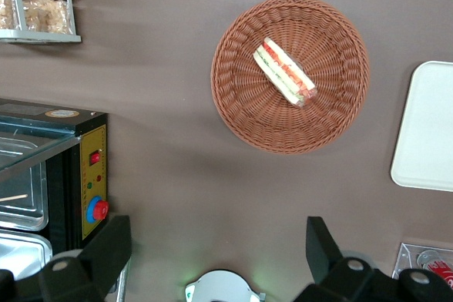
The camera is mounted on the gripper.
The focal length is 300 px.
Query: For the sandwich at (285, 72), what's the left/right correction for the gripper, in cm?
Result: right 8.7 centimeters
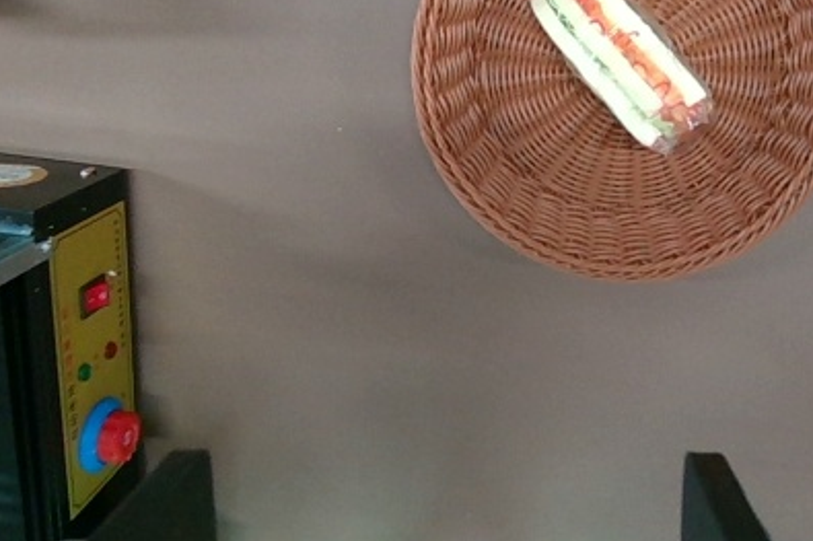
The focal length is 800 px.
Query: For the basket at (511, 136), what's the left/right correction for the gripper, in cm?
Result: right 1.3 centimeters
